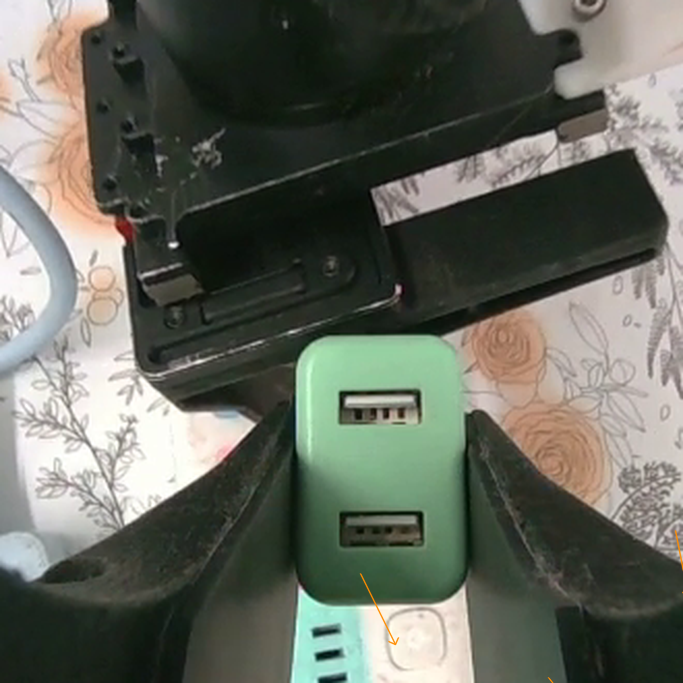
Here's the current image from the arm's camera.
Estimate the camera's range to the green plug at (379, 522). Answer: approximately 12 cm
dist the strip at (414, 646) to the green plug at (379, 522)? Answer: approximately 12 cm
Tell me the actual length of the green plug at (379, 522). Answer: approximately 4 cm
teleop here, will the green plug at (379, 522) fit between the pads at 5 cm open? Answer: yep
